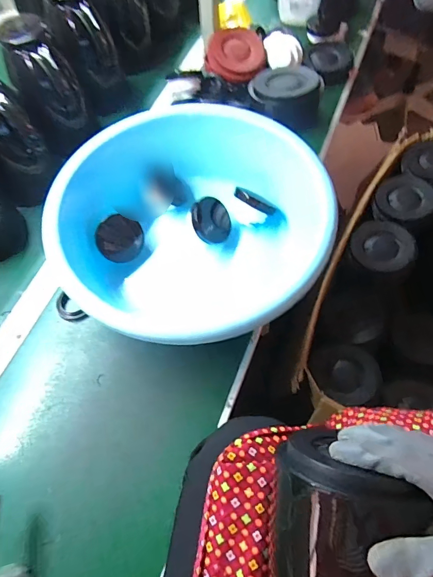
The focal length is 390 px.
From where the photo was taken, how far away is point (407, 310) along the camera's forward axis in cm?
69.4

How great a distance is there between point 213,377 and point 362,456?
28.4cm

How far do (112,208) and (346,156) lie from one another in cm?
84.3

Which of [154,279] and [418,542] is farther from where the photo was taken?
[154,279]

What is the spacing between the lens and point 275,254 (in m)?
0.623

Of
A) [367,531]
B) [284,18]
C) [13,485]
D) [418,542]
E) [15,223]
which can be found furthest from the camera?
[284,18]

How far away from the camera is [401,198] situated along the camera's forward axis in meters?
0.746

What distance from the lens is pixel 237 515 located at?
359mm

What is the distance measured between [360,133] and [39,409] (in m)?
1.149

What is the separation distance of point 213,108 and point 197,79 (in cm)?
20.9

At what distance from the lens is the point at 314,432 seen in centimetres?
34.5

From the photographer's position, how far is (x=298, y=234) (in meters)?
0.625

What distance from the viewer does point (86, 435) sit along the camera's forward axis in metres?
0.522

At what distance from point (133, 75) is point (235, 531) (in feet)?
2.859

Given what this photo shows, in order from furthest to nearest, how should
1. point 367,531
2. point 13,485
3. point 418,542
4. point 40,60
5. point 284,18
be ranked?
1. point 284,18
2. point 40,60
3. point 13,485
4. point 367,531
5. point 418,542

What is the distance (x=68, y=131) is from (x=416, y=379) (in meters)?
0.750

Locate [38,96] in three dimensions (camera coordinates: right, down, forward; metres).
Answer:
(-0.298, -0.321, 0.646)

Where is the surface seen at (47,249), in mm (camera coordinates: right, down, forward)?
(-221, -51, 503)

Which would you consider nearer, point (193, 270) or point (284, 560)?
point (284, 560)

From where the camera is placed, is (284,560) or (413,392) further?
(413,392)

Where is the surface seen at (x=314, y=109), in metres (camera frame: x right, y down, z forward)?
(0.192, -0.352, 0.758)

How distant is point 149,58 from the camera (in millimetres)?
849

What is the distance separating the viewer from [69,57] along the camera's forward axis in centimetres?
68.0
